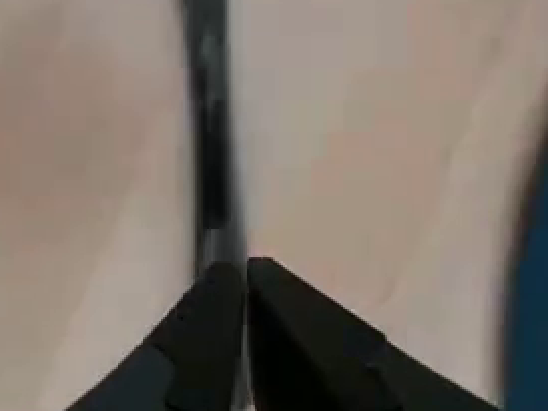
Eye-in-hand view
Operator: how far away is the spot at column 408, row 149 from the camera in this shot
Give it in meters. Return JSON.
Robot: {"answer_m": 0.198}
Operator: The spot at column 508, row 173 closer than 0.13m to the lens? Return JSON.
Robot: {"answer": false}
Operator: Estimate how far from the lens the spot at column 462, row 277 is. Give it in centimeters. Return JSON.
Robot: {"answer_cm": 21.5}
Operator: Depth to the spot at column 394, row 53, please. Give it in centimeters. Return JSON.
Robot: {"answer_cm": 19.0}
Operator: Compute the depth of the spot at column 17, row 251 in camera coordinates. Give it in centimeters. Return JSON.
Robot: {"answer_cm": 16.5}
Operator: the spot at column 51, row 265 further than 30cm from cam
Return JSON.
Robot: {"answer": false}
